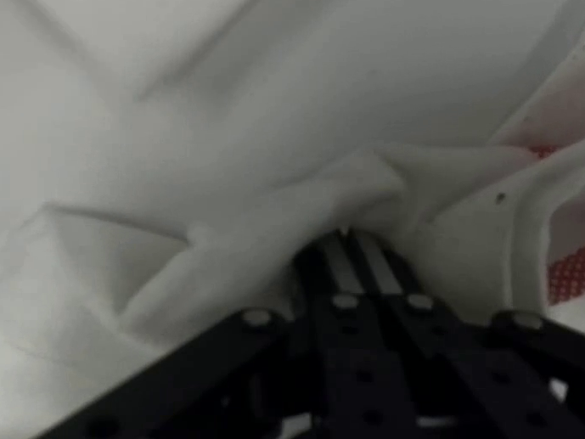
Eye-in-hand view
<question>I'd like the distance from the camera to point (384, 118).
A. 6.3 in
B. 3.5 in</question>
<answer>A</answer>
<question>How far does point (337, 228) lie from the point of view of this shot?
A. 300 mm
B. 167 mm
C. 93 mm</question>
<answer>B</answer>
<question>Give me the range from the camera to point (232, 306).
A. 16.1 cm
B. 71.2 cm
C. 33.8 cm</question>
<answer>A</answer>
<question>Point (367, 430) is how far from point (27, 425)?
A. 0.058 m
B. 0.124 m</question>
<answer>B</answer>
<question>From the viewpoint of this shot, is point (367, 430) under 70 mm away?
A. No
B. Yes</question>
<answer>A</answer>
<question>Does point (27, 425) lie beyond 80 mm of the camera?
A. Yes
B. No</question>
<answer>A</answer>
